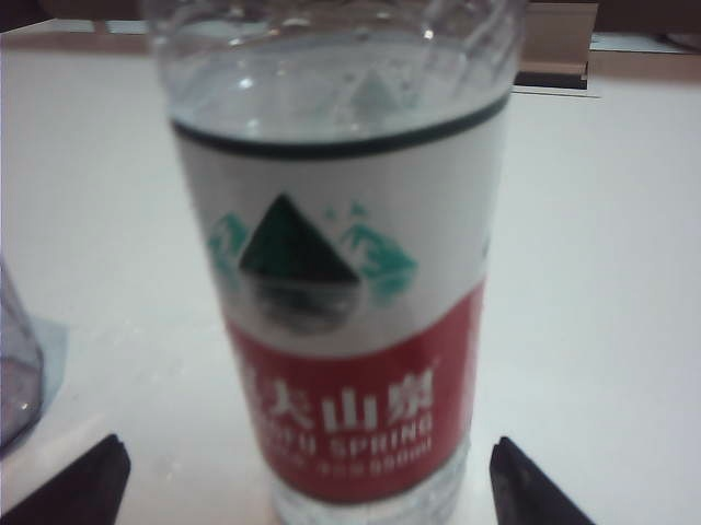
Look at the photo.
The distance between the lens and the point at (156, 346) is 9 inches.
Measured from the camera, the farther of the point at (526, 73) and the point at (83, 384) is the point at (526, 73).
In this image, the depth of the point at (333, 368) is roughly 4 inches.
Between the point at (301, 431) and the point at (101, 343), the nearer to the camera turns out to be the point at (301, 431).
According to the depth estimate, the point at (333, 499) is 5 inches from the camera.
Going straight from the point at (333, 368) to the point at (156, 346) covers 6 inches.
